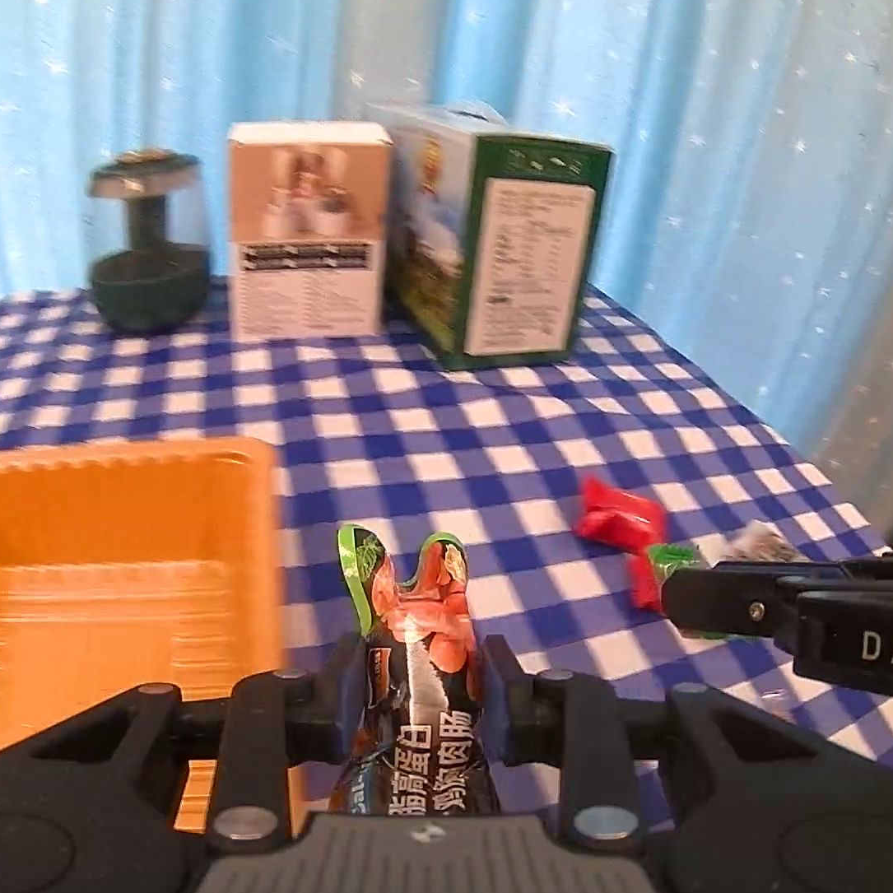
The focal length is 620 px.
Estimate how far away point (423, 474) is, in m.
0.40
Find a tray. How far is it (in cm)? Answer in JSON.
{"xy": [33, 584], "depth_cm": 29.4}
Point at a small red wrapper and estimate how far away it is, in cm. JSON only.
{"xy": [623, 521], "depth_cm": 35.9}
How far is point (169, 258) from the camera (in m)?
0.50
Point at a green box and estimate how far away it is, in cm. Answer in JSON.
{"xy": [495, 212], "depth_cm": 42.5}
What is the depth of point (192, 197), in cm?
49.2
